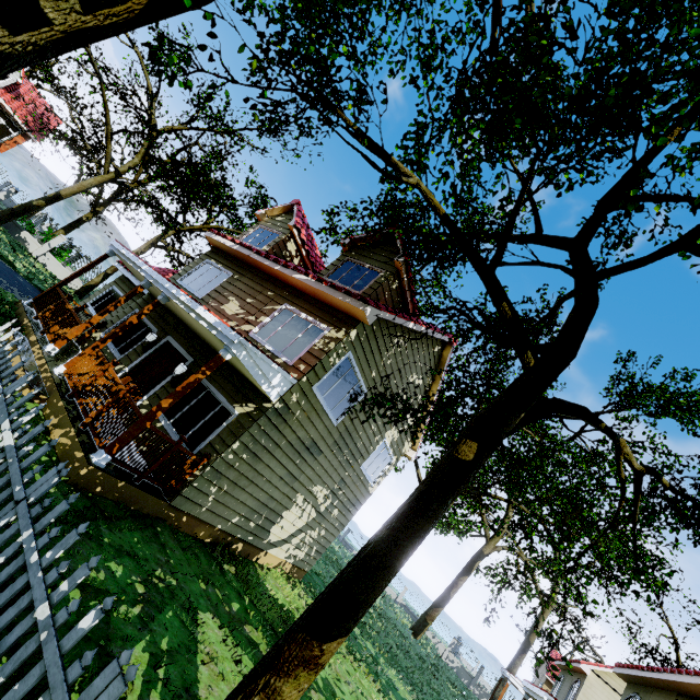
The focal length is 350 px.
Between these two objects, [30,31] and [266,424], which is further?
[266,424]

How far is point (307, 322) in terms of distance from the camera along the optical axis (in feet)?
30.9

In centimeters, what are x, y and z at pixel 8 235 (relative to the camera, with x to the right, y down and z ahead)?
(-1929, -645, 1975)

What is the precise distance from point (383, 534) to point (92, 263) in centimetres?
1209

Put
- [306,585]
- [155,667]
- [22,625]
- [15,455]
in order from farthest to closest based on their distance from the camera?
[306,585] > [155,667] > [15,455] > [22,625]

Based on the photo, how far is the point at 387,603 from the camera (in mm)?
29109

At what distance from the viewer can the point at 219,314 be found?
1062 centimetres

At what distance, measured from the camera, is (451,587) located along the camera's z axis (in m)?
27.9

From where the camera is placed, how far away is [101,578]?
14.2ft

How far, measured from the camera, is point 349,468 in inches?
461

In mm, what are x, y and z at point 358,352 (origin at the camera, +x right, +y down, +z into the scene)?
(218, 73, 9289)

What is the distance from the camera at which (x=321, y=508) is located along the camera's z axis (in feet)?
37.6

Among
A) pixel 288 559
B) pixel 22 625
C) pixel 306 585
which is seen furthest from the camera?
pixel 306 585

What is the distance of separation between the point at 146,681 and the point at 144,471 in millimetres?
3474

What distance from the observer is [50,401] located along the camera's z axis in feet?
22.2

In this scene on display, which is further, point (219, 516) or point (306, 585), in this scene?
point (306, 585)

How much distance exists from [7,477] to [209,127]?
30424 mm

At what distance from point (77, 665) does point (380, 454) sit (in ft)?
37.3

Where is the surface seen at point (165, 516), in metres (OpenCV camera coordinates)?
(-3.70, 3.35, 7.03)

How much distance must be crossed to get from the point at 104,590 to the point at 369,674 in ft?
32.0

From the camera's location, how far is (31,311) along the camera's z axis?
1008 cm

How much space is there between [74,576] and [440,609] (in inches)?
1266

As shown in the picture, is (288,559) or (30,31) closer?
(30,31)
